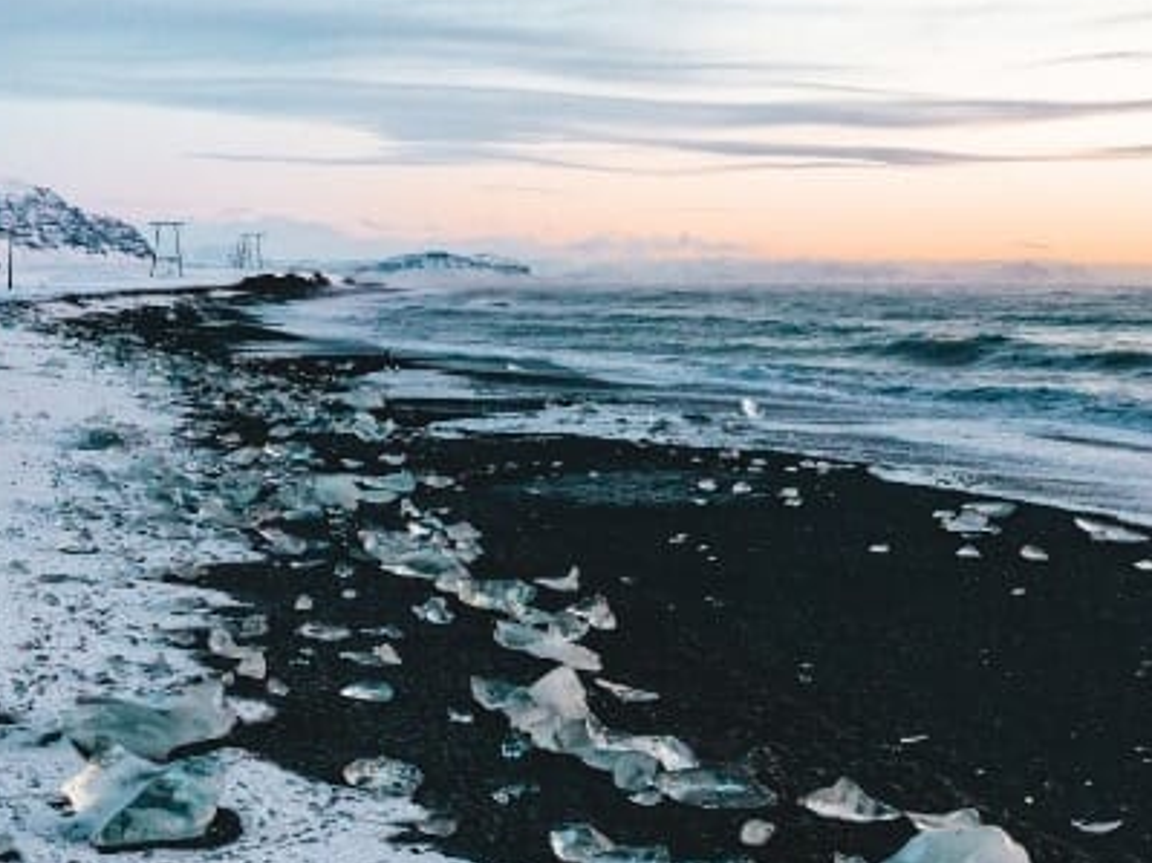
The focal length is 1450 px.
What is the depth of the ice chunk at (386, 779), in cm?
459.8
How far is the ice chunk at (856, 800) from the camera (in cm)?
468.8
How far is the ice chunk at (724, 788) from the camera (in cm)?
465.2
